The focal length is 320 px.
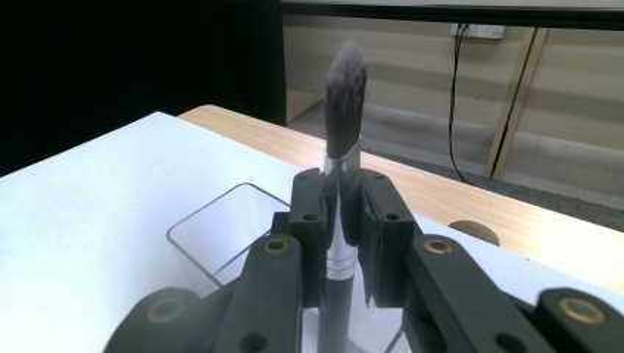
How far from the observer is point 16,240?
0.329m

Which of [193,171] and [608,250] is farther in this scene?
[193,171]

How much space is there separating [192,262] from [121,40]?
2.977 ft

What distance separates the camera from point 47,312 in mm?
257

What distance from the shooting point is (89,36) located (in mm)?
783

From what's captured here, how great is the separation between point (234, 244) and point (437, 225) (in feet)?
0.626

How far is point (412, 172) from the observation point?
408 millimetres

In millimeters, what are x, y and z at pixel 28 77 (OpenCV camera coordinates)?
(-632, -220, 710)

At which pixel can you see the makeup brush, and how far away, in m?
[343,138], 0.083 m

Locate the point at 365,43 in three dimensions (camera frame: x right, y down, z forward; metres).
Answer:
(0.237, -0.576, 1.389)

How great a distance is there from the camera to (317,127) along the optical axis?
1.867 m

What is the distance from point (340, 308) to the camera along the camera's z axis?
0.334ft

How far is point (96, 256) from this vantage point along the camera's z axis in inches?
11.91

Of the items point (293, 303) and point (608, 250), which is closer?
point (293, 303)

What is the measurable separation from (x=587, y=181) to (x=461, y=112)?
1.839 feet

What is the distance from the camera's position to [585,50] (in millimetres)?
1001

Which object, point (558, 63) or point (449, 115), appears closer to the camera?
point (558, 63)
